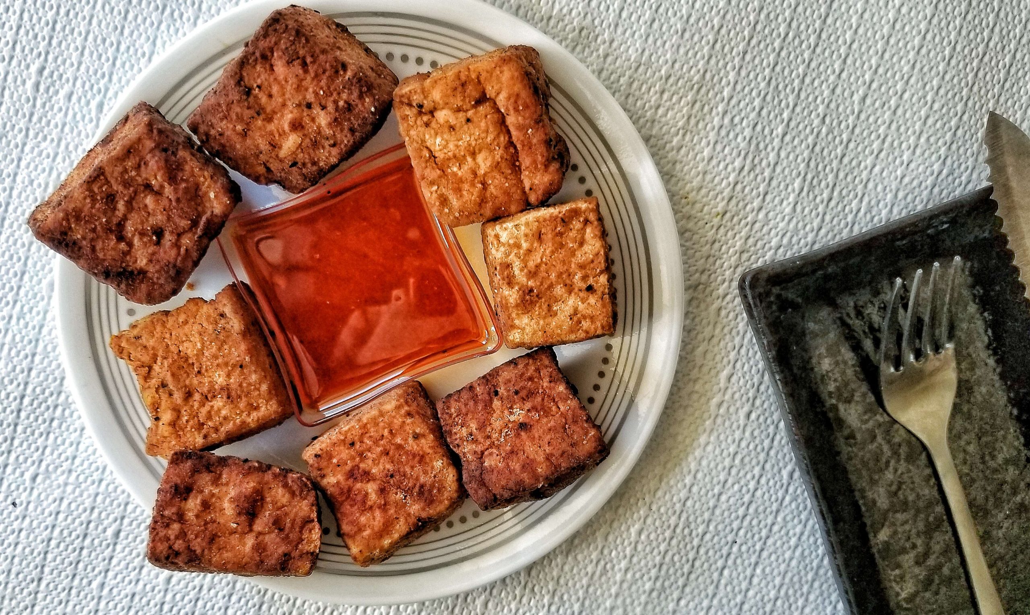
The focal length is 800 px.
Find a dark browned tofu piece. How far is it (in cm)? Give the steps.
Location: (296, 101)
Endpoints: (211, 152), (372, 54)
Apparent size = √((372 - 211)² + (152 - 54)²) = 188 px
Physical size ≈ 6.1 cm
Distance = focal length · physical size / apparent size = 800 · 6.1 / 188 = 26.0 cm
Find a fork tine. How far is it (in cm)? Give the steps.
Location: (911, 321)
Endpoints: (903, 364), (917, 269)
Apparent size = √((917 - 903)² + (364 - 269)²) = 96 px
Physical size ≈ 3.3 cm
Distance = focal length · physical size / apparent size = 800 · 3.3 / 96 = 27.5 cm
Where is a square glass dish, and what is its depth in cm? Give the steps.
Location: (359, 287)
Endpoints: (249, 211), (464, 359)
Apparent size = √((464 - 249)² + (359 - 211)²) = 261 px
Physical size ≈ 9.6 cm
Distance = focal length · physical size / apparent size = 800 · 9.6 / 261 = 29.4 cm
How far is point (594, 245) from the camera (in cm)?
26.4
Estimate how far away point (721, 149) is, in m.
0.291
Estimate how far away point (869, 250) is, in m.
0.280
